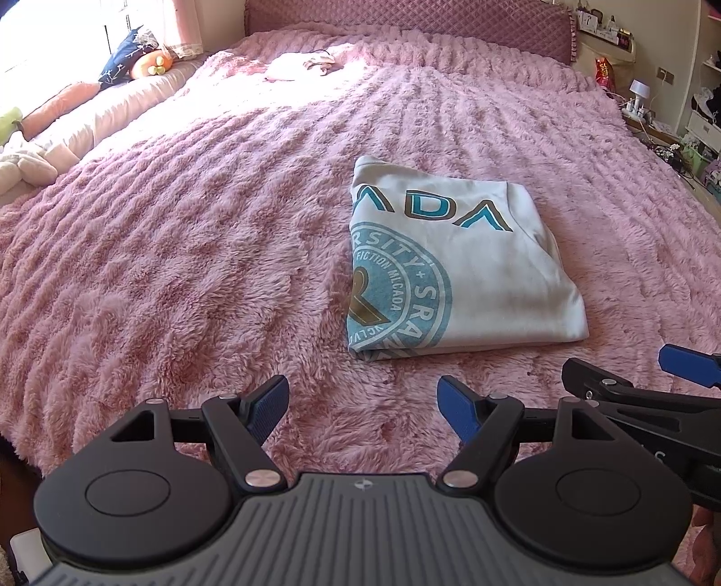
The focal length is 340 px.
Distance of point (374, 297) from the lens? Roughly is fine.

0.32 m

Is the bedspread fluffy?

Yes, it is fluffy.

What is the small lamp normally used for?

It is used to give light.

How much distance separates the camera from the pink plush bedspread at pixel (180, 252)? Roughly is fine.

0.40 m

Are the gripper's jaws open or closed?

Open

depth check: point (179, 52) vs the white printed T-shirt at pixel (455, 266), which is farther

Point (179, 52)

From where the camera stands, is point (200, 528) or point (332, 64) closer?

Point (200, 528)

